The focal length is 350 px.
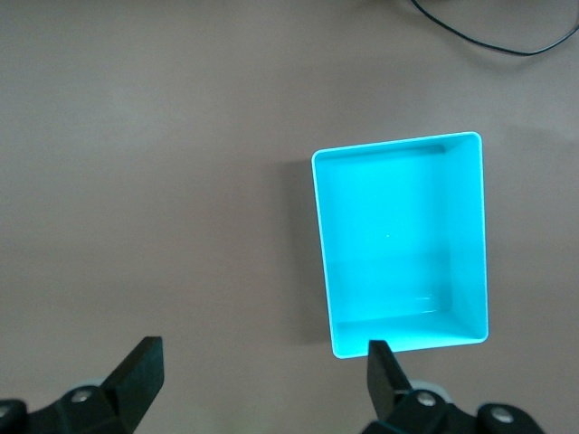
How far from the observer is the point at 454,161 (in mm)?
565

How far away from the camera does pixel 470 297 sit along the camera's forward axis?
0.576 meters

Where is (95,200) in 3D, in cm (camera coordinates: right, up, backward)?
(-34.2, 3.2, -60.6)

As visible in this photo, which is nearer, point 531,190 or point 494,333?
point 531,190

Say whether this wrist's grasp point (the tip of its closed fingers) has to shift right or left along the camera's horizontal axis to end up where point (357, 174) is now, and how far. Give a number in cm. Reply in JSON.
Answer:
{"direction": "right", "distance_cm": 12.4}

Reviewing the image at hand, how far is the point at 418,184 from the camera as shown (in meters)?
0.599

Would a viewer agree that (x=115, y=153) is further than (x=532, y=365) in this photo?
No

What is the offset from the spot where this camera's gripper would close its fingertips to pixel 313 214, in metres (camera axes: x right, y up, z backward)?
(0.049, 0.066, -0.445)

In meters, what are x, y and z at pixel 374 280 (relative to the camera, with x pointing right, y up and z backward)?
(0.149, -0.111, -0.626)

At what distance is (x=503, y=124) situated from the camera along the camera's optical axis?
584 millimetres

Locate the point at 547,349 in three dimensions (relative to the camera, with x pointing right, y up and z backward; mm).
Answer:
(477, -244, -645)

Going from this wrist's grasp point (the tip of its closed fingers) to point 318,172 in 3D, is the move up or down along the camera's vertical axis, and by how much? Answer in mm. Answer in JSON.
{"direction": "up", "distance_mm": 138}

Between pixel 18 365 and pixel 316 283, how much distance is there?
22.94 inches

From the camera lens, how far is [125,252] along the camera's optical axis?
620mm

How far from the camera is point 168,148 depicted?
59.2 centimetres

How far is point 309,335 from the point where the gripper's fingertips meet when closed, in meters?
0.506

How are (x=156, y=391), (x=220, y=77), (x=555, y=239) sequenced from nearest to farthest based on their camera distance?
(x=156, y=391)
(x=220, y=77)
(x=555, y=239)

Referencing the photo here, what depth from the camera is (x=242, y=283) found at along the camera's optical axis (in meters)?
0.628

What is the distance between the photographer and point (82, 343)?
647 mm

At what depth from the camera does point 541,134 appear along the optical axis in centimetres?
58.6

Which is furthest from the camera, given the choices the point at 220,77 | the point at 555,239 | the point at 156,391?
the point at 555,239

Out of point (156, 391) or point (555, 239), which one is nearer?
point (156, 391)

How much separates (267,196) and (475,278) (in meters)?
0.363

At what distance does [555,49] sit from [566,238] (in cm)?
31.9

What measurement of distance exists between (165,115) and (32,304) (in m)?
0.427

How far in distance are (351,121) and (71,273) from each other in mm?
564

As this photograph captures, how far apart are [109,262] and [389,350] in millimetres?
611
